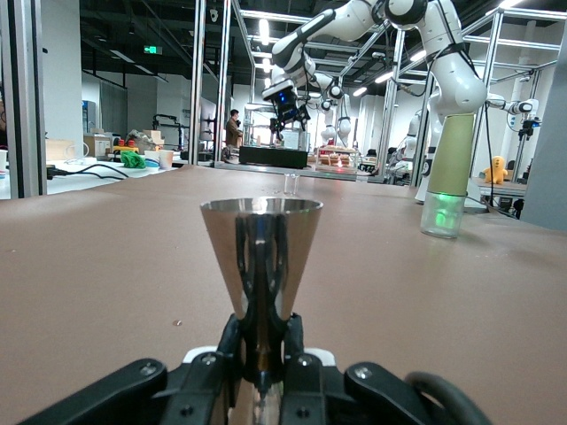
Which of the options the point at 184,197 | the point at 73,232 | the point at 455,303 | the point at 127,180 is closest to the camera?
the point at 455,303

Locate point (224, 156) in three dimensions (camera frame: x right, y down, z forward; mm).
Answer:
(-441, -430, 2455)

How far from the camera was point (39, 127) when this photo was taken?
56.8 centimetres

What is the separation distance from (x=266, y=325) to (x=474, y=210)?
113.3 cm

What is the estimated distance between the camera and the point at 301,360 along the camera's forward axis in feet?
0.387

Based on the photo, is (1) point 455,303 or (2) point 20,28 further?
(2) point 20,28

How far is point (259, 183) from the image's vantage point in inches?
50.47

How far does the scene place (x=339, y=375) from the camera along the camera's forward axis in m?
0.118

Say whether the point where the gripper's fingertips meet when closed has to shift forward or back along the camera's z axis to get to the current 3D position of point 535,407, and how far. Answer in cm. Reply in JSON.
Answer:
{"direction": "forward", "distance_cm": 4.7}

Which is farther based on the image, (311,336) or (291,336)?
(311,336)

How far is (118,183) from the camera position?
3.140 feet

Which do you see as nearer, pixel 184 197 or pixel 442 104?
pixel 184 197

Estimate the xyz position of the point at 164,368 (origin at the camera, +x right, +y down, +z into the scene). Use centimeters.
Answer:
(-4.0, 5.0, 11.3)

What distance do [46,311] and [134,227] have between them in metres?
0.269

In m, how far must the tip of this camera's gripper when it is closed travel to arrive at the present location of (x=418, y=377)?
0.078

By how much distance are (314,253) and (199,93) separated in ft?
4.736

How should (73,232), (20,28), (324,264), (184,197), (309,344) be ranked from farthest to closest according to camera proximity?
(184,197)
(20,28)
(73,232)
(324,264)
(309,344)

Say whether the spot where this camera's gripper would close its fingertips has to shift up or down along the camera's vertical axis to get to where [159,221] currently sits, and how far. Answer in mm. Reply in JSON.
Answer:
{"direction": "up", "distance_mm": 53}

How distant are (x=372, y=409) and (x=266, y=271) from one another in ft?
0.176

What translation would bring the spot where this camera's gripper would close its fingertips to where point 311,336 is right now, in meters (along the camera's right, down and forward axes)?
(0.030, 0.032, 0.106)

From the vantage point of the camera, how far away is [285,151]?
2.412m

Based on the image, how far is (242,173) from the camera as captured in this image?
1644 mm

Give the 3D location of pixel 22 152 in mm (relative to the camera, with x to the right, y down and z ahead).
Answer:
(-432, -104, 558)

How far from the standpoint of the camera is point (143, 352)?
0.751ft

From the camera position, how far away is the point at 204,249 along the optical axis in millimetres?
461

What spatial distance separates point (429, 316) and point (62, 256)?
0.396 m

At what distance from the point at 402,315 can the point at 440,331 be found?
0.036 meters
